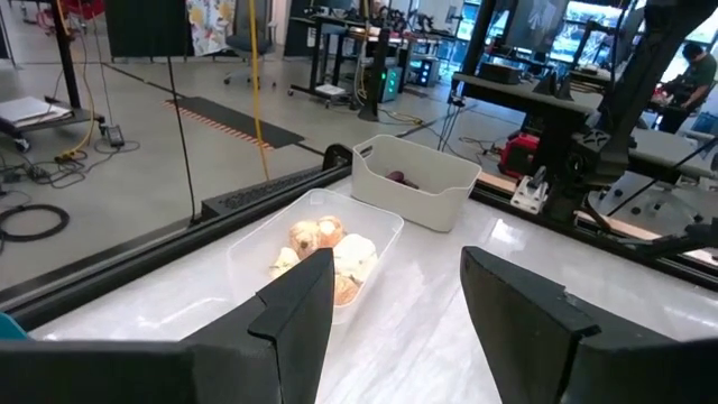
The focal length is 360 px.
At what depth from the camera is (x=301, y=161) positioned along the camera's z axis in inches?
112.23

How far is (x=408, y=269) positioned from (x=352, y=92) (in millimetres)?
4022

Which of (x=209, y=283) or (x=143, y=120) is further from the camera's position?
(x=143, y=120)

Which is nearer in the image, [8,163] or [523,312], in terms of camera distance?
[523,312]

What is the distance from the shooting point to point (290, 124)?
3.60 meters

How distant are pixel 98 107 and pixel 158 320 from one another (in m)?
3.66

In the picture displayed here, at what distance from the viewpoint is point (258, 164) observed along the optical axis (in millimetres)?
2675

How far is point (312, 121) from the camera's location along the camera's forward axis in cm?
374.9

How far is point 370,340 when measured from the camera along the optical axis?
1.161 feet

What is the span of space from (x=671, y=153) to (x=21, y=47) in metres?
5.25

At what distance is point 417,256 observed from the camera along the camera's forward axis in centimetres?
49.6

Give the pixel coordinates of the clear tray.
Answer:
(371, 223)

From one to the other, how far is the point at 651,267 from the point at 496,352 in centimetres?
66.8

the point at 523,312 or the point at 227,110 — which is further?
the point at 227,110

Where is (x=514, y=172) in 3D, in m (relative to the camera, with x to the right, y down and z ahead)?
(1.345, -0.291, 3.198)

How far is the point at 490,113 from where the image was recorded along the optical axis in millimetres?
4421

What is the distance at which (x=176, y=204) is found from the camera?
2.05m

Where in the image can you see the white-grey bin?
(412, 177)

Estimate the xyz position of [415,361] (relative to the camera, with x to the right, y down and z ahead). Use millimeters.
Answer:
(51, 147, 340)
